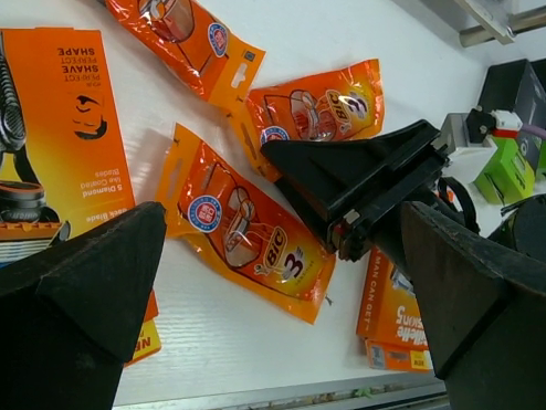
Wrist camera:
the orange foil razor packet located at (243,233) offset from the fingertips along pointing direction - 8.0 cm
the orange box located at (390,327) fingertip range - 31.1 cm
the orange foil razor packet located at (243,233) lateral displacement from the gripper axis - left by 3.5 cm
